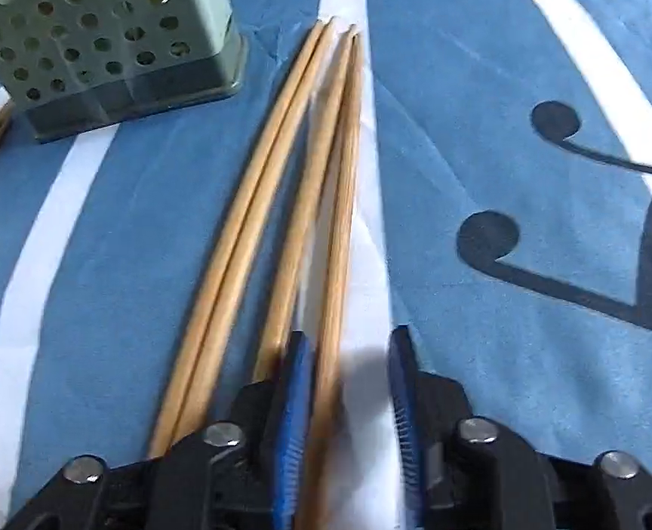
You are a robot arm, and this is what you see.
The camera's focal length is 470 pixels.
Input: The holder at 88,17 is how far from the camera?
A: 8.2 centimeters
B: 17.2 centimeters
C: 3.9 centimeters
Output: B
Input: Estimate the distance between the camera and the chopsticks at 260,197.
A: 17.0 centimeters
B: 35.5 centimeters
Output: A
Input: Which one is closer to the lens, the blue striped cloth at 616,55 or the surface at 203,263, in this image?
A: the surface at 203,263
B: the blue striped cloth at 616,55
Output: A
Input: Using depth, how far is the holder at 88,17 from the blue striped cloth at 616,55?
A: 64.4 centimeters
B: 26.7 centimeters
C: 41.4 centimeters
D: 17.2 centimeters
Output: B
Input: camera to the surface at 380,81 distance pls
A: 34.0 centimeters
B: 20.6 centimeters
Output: B
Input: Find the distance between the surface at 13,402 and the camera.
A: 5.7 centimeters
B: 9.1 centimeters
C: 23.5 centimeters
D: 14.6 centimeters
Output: D
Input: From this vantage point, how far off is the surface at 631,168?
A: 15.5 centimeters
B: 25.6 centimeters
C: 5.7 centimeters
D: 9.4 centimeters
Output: A
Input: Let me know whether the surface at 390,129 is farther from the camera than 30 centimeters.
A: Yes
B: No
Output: B
